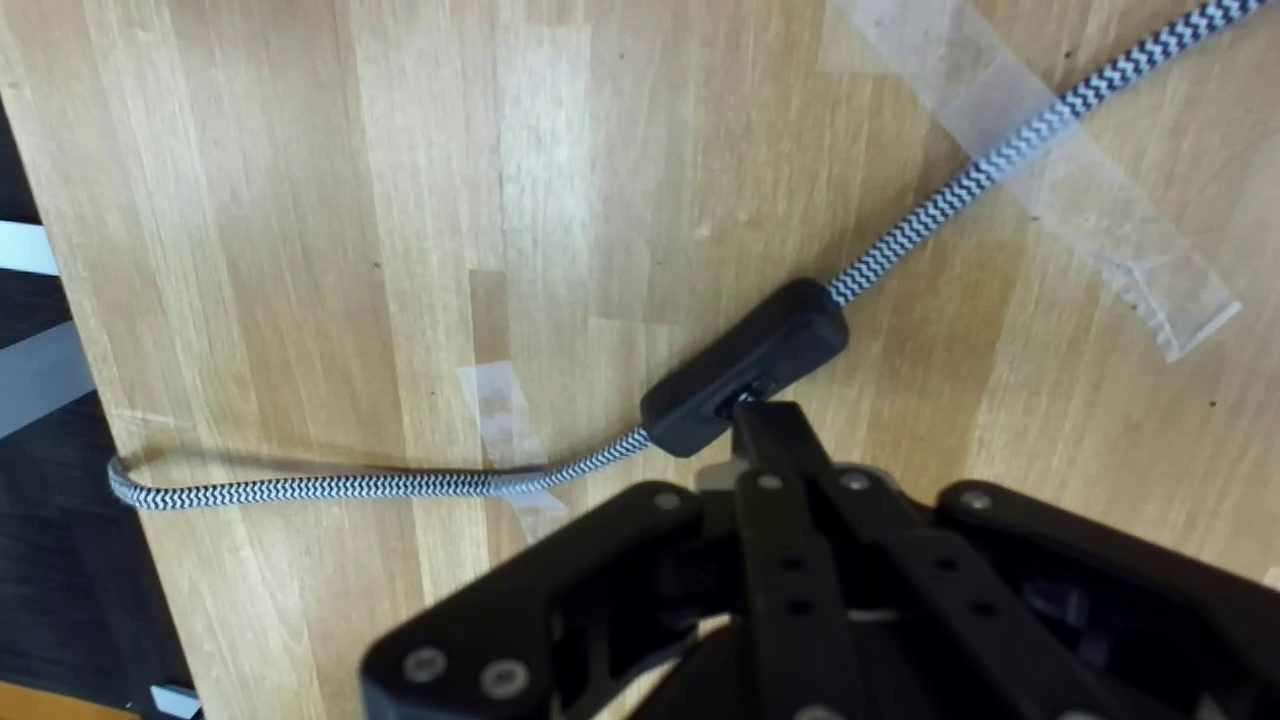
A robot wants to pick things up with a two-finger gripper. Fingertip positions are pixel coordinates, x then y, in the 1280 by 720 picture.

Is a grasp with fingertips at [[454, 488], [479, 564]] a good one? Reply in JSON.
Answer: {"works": false, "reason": "misses"}

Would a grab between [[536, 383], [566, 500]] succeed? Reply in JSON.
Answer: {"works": false, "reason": "slips"}

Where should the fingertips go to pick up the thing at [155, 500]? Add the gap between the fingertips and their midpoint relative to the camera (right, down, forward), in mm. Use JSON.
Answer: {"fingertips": [[350, 441], [382, 517]], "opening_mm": 30, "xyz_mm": [-88, 38, 238]}

